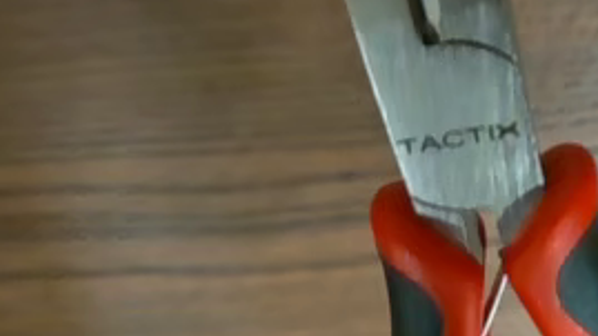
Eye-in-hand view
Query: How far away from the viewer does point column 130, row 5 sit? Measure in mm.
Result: 145 mm
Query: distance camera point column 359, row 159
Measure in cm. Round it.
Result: 15 cm
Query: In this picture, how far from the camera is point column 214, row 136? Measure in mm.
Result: 153 mm
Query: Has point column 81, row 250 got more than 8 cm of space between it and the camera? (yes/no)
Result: yes
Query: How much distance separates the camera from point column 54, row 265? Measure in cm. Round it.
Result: 17 cm
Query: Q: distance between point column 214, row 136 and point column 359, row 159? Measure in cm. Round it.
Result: 3 cm
